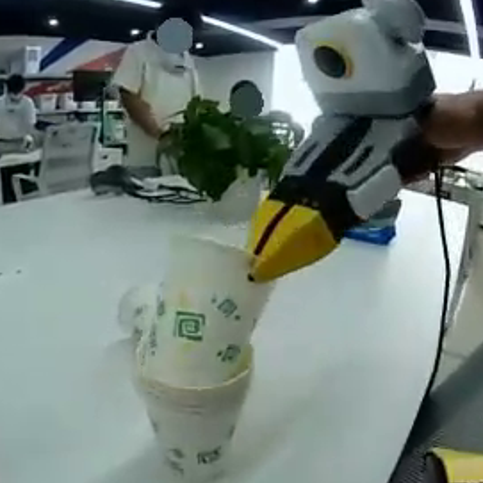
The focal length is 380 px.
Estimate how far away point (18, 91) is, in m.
3.446
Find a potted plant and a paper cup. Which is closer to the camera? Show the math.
Potted plant: pixel (227, 154), depth ≈ 83.6 cm
Paper cup: pixel (207, 309), depth ≈ 20.2 cm
Compare the depths: 20.2 < 83.6
Closer to the camera: paper cup
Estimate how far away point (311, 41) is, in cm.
18.3
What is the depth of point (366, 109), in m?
0.201
